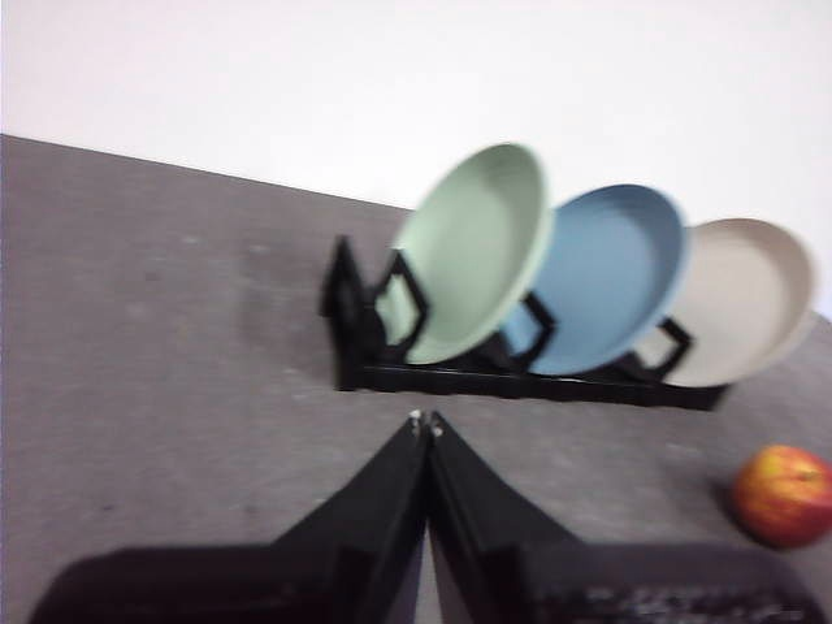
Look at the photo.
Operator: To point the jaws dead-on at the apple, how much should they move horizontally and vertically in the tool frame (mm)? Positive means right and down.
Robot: [+261, +205]
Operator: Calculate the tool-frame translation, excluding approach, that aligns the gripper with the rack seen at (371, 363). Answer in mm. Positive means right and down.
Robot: [-43, +127]
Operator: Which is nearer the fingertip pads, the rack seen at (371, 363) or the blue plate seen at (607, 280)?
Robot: rack
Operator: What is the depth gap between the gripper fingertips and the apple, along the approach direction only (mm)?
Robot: 246
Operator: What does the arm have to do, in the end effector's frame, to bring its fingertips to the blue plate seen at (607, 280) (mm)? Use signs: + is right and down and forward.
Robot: [+167, +90, +403]
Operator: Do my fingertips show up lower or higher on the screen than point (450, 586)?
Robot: higher
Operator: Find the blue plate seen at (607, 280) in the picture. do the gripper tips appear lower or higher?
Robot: lower
